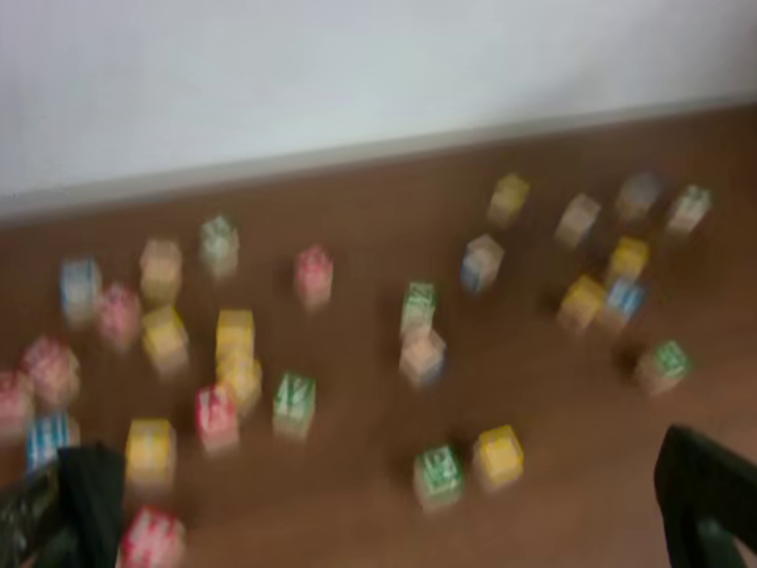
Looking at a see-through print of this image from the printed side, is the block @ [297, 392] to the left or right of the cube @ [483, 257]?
left
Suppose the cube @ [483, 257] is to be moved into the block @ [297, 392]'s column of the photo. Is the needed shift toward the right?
no
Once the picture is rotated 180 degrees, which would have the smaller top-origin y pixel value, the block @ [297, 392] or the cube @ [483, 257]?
the block
